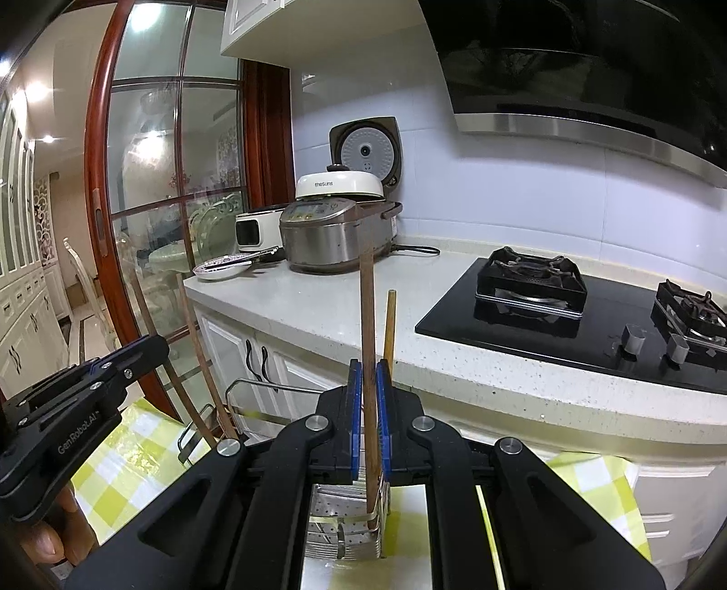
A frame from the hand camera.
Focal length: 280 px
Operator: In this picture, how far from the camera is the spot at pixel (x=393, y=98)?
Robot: Around 75.7 centimeters.
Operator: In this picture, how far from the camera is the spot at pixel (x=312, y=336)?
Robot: Around 43.0 centimeters.
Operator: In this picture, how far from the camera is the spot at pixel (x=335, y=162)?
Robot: Around 89.0 centimeters.
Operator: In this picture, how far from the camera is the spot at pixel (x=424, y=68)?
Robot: Around 65.6 centimeters.
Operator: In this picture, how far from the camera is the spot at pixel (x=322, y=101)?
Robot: Around 89.7 centimeters.
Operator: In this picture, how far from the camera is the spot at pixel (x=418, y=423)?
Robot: Around 7.8 centimeters.
